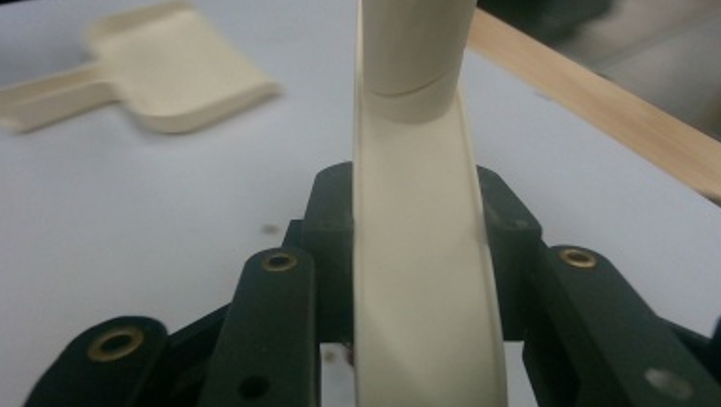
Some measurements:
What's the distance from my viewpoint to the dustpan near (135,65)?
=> approx. 35.2 centimeters
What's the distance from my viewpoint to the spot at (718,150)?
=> approx. 32.4 centimeters
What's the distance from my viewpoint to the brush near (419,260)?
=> approx. 7.8 centimeters
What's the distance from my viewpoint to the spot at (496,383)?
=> approx. 6.6 centimeters
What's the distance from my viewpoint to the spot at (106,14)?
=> approx. 41.2 centimeters
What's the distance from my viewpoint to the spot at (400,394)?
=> approx. 6.6 centimeters
